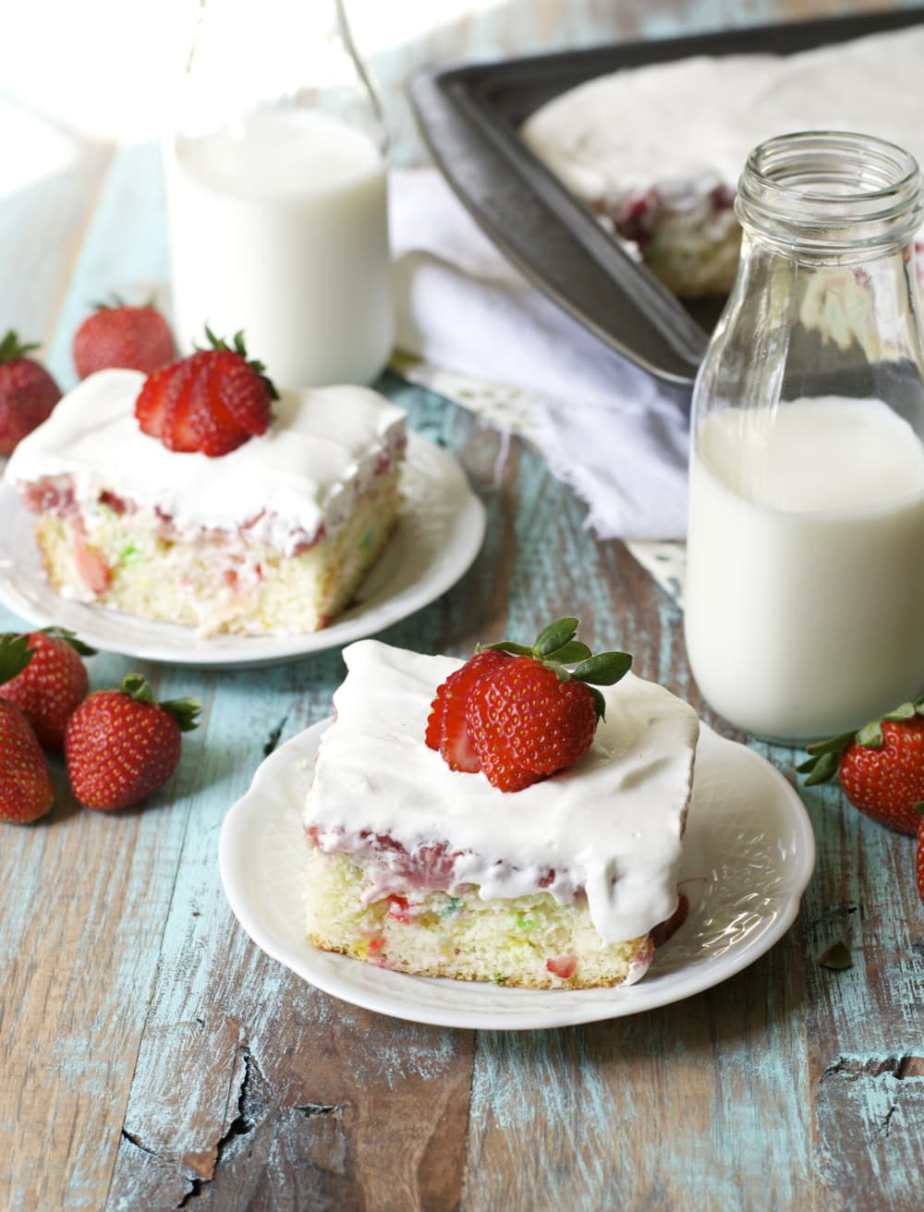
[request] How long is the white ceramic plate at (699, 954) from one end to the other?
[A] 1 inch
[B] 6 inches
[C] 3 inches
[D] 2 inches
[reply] [B]
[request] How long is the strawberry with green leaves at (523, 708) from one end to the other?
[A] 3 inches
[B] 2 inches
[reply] [B]
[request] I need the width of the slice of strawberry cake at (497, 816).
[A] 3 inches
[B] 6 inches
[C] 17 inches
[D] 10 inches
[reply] [A]
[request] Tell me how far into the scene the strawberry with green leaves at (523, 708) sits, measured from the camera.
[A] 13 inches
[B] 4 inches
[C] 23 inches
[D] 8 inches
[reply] [C]
